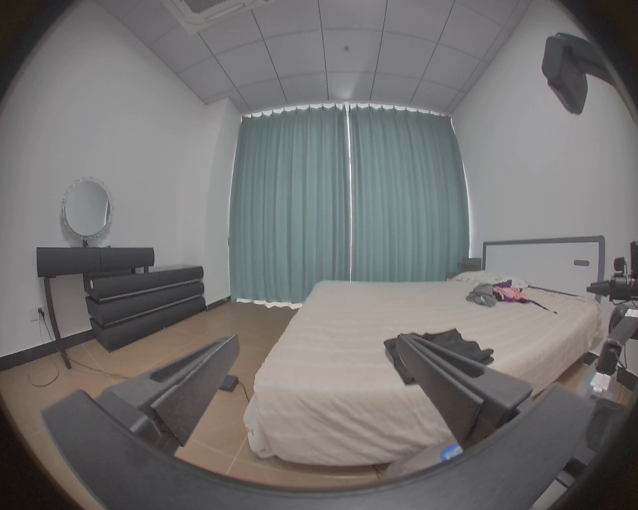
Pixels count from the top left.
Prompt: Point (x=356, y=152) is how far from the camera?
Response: 2.02 m from the camera.

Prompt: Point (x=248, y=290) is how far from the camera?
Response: 2.31 m from the camera.

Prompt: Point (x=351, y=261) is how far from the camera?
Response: 2.09 m from the camera.

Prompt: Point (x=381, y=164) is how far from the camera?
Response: 2.00 m from the camera.

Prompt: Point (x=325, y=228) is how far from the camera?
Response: 2.13 m from the camera.

